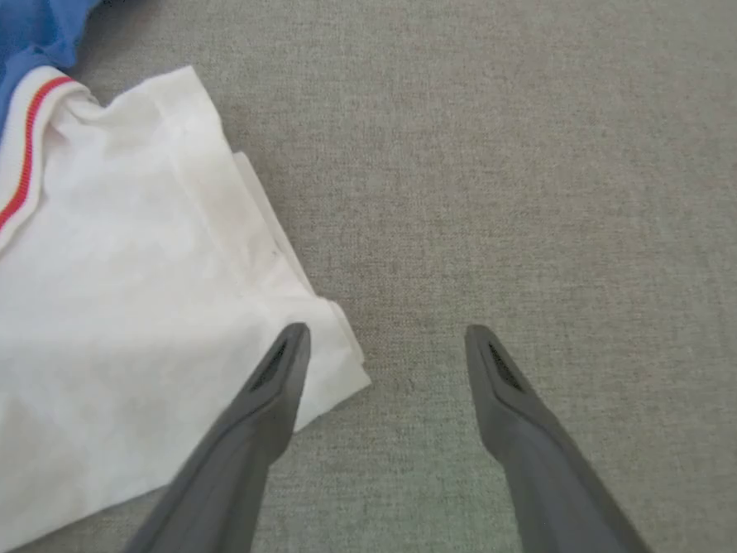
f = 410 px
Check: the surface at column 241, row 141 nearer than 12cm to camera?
no

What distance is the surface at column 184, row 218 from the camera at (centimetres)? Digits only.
13

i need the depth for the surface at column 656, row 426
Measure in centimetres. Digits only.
13

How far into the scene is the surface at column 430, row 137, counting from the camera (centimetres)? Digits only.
15

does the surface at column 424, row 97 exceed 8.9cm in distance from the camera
yes

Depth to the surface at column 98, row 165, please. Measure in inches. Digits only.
5

